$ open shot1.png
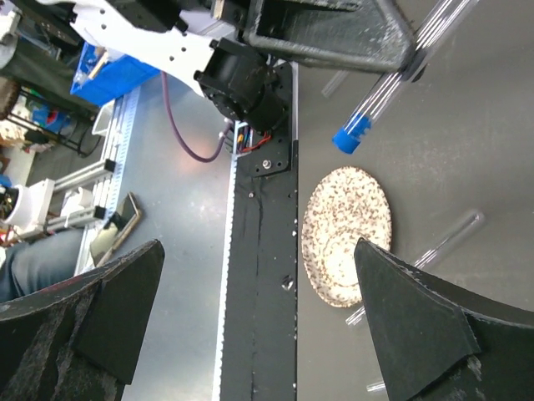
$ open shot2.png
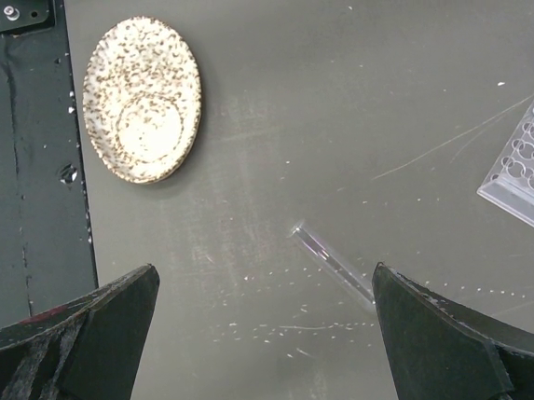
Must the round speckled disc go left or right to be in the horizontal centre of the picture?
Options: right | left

right

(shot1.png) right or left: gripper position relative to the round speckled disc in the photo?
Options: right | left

left

